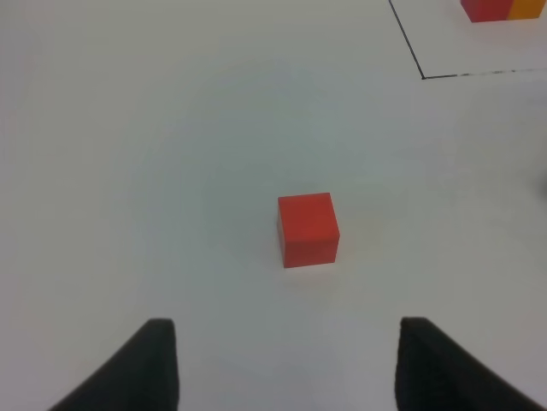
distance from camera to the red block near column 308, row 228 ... 35 cm
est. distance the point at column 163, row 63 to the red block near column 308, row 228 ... 28 cm
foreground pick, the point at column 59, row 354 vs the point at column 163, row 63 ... the point at column 59, row 354
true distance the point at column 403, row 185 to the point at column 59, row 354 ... 29 cm
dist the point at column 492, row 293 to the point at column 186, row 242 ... 22 cm
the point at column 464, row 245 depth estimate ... 39 cm
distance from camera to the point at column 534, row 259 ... 39 cm
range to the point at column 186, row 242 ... 39 cm
